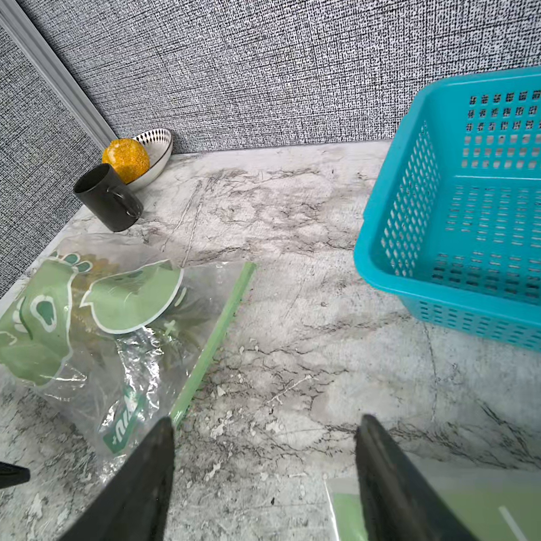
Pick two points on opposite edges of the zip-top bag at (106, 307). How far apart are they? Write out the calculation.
Physical size: about 24.6 cm
Opposite edges: (42, 260), (201, 378)
Apparent size = sqrt((201 - 42)^2 + (378 - 260)^2) = 198 px
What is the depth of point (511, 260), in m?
0.312
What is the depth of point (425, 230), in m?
0.355
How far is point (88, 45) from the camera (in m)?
0.668
